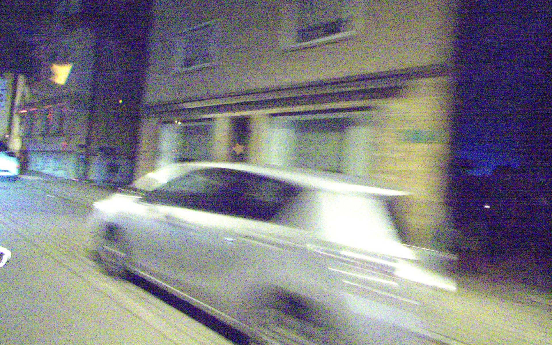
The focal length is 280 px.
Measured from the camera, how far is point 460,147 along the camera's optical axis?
13.7 m

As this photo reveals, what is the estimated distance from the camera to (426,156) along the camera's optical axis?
17.0 feet

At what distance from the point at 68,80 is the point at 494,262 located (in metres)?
19.1

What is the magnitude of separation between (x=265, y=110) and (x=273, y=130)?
56 cm

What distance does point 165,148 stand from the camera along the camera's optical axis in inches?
396

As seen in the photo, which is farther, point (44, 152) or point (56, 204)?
point (44, 152)

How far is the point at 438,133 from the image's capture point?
5.20 meters

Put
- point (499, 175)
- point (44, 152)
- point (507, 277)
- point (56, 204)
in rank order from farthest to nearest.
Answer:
point (499, 175) → point (44, 152) → point (56, 204) → point (507, 277)

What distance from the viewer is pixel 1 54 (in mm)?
12768

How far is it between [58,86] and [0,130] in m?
10.7

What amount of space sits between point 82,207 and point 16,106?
68.6 feet

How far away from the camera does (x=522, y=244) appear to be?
13224 millimetres

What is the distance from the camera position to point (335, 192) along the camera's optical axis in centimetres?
213

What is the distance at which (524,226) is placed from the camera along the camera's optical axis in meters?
16.9

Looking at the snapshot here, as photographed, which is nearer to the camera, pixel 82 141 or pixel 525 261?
pixel 525 261

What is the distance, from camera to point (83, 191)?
1048 centimetres

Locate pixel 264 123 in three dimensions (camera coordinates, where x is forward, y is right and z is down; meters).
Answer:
(7.27, -0.34, -1.40)

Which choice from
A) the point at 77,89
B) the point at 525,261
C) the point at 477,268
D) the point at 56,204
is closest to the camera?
the point at 477,268

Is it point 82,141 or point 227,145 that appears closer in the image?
point 227,145

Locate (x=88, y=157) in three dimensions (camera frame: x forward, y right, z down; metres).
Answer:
(13.62, -9.08, -1.03)

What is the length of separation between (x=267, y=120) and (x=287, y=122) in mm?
510

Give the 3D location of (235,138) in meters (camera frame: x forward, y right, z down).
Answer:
(8.37, -1.23, -1.19)

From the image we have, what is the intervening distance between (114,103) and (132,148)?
2.42 metres
